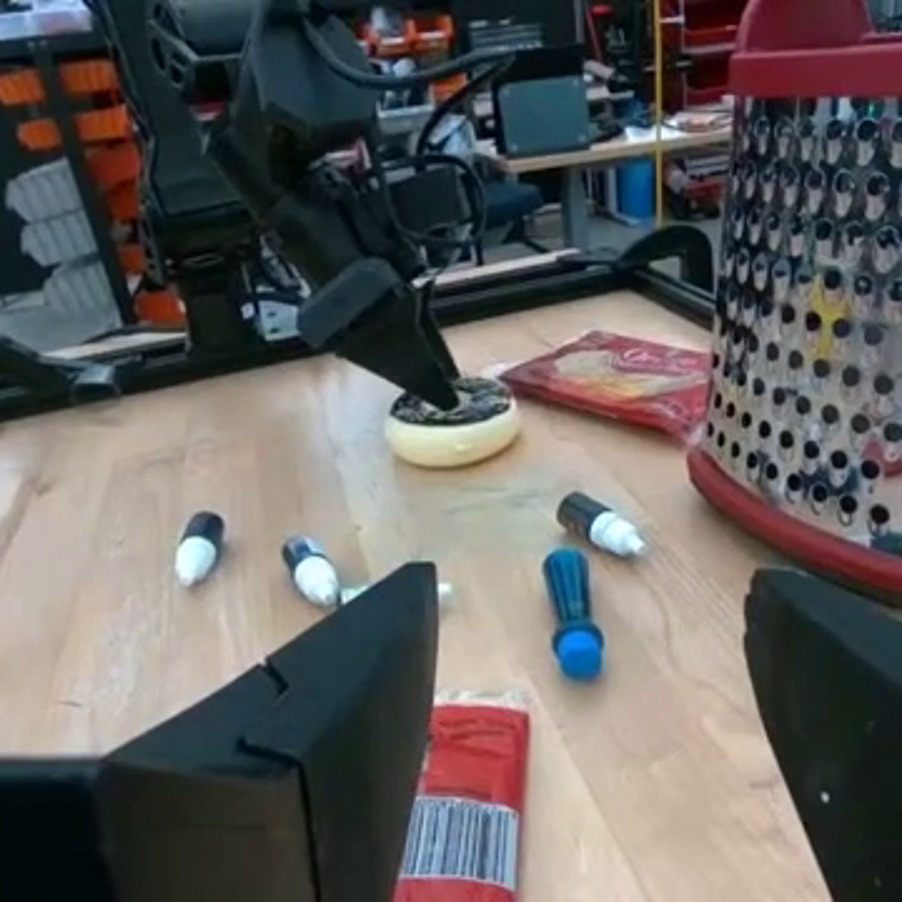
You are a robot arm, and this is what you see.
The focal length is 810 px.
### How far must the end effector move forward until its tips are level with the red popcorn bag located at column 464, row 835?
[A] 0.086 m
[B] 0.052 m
A

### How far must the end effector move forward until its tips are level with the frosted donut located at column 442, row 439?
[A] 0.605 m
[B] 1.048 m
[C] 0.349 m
C

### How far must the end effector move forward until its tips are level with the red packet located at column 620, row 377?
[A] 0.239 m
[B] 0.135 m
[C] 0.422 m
C

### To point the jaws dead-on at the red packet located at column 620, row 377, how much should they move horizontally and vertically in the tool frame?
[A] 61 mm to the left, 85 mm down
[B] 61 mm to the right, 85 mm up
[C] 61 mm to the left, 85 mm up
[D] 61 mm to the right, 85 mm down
D

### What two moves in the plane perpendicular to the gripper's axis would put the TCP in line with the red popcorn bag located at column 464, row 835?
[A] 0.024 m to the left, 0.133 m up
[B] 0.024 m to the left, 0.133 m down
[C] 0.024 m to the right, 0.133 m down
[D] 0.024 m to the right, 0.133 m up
B

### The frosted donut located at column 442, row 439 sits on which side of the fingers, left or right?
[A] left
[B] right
A

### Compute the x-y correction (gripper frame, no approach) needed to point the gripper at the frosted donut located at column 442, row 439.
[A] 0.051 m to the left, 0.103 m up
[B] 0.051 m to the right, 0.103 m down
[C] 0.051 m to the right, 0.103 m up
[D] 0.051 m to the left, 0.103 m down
D

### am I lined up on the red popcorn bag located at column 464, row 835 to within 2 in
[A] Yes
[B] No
B

